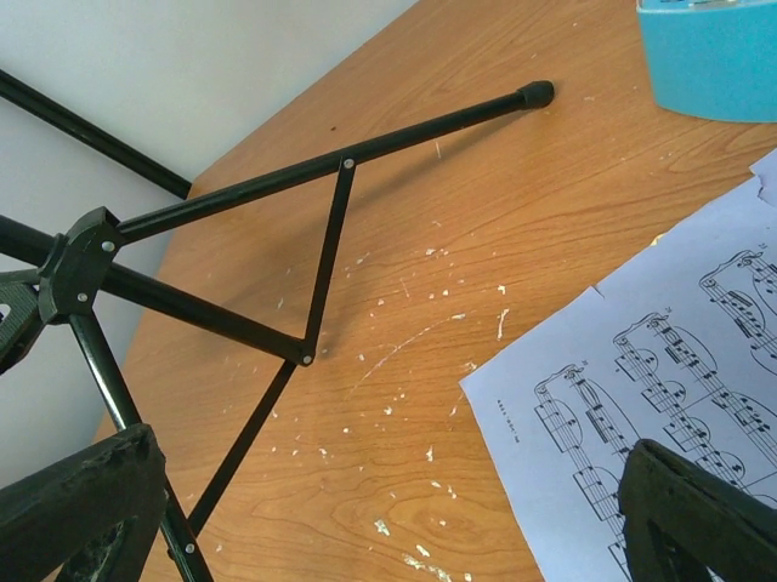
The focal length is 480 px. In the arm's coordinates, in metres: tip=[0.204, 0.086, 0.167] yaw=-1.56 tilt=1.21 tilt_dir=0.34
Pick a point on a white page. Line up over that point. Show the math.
White page: at (659, 354)
Spot straight below the gripper: (653, 535)
Offset right in the image ≈ 0.026 m
Offset up in the image ≈ 0.072 m
Image right, in the arm's axes = (cos(yaw), sin(yaw)) = (cos(-1.56), sin(-1.56)) = (0.011, -1.000)
Image up, in the arm's axes = (-sin(yaw), cos(yaw)) = (1.000, 0.011)
Move = offset right × image right + offset up × image up = 0.026 × (0.011, -1.000) + 0.072 × (1.000, 0.011) = (0.072, -0.025) m
New position = tip + move = (0.204, 0.086) + (0.072, -0.025) = (0.276, 0.061) m
Length of the move = √(0.072² + (-0.025)²) = 0.076 m
Lined up already (within 0.02 m)? 0.076 ≥ 0.02, so no
